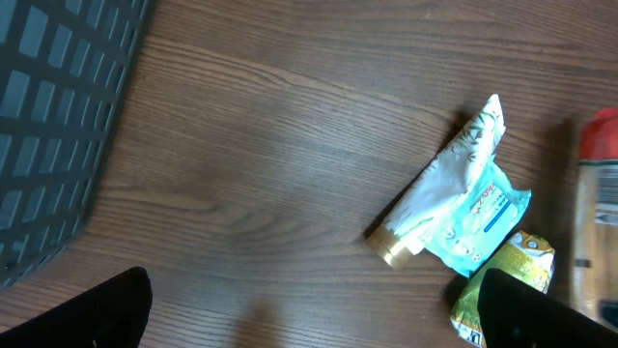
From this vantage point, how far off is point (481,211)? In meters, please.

0.344 m

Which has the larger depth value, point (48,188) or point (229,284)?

point (229,284)

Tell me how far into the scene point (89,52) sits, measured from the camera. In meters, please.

0.230 m

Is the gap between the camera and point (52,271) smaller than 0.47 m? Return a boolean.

true

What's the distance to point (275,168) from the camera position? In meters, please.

0.354 m

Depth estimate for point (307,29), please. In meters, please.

0.350 m

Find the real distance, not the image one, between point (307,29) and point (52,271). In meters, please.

0.386 m

